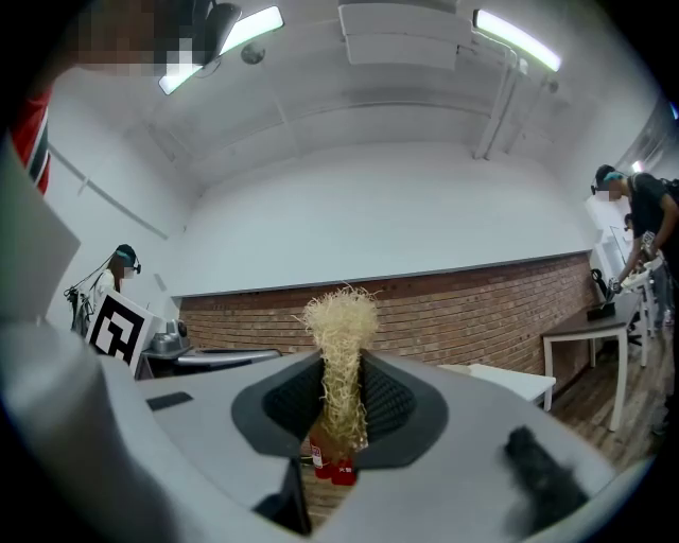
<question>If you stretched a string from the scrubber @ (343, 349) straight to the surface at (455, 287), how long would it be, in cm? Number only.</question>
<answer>134.3</answer>
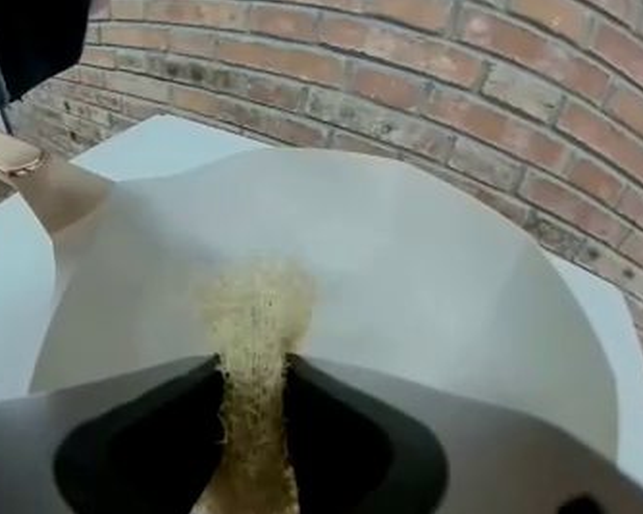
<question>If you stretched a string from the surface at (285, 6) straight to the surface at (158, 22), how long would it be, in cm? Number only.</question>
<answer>28.1</answer>
